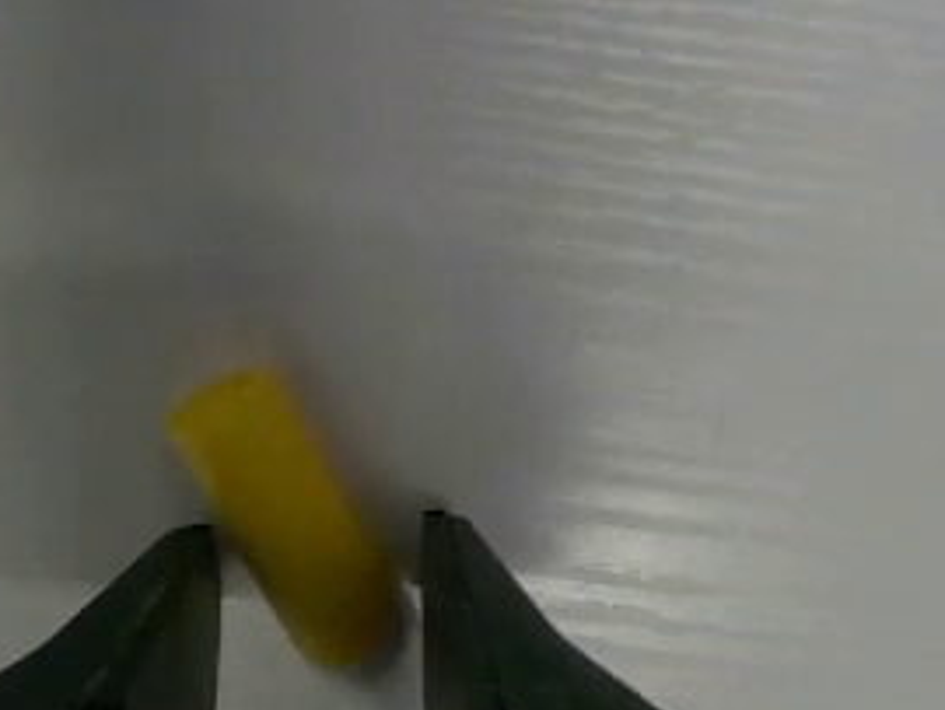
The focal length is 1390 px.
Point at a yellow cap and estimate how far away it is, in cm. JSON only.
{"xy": [239, 428], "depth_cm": 13.7}
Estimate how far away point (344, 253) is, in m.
0.138
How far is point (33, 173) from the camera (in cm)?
13.5
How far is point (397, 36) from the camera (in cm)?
13.0
